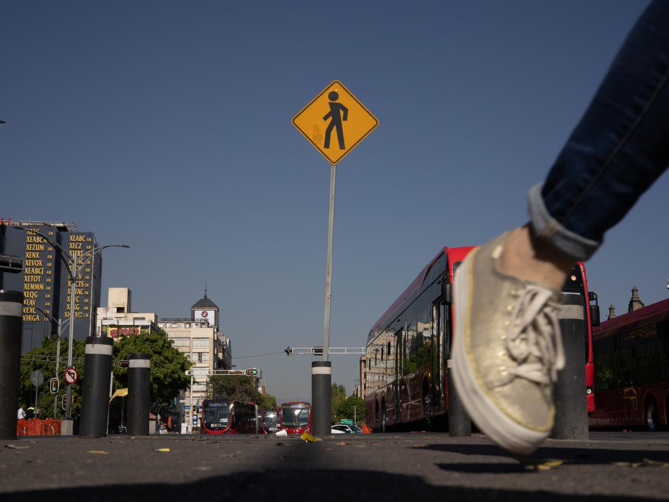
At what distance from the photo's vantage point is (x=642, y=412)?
21843 mm

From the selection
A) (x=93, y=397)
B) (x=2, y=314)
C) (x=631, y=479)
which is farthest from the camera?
(x=93, y=397)

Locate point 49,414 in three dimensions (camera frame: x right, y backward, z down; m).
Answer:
(-22.96, -66.33, 13.19)

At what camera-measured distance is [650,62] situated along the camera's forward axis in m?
2.32

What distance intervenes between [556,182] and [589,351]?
1607cm

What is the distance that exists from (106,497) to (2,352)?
5.62 meters

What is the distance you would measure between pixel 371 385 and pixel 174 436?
59.2ft

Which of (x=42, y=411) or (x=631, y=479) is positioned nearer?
(x=631, y=479)

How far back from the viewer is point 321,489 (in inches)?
86.8

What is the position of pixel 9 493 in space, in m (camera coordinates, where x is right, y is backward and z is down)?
(-0.83, -2.10, 0.62)

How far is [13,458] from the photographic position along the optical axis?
141 inches

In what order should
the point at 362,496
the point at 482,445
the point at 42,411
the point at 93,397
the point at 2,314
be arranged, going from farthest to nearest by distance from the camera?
the point at 42,411
the point at 93,397
the point at 2,314
the point at 482,445
the point at 362,496

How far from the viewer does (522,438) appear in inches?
103

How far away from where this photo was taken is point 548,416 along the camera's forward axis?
2.67m

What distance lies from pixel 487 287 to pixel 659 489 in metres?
0.90

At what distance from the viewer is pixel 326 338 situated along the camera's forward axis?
10.3 meters

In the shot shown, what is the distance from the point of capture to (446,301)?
591cm

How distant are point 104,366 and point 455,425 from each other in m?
4.25

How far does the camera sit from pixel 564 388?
779 centimetres

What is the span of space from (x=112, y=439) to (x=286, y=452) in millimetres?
4014

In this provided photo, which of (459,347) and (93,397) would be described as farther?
(93,397)

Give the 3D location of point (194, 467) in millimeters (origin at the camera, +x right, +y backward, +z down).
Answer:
(-504, -2970, 781)

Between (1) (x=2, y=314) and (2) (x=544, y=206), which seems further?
(1) (x=2, y=314)
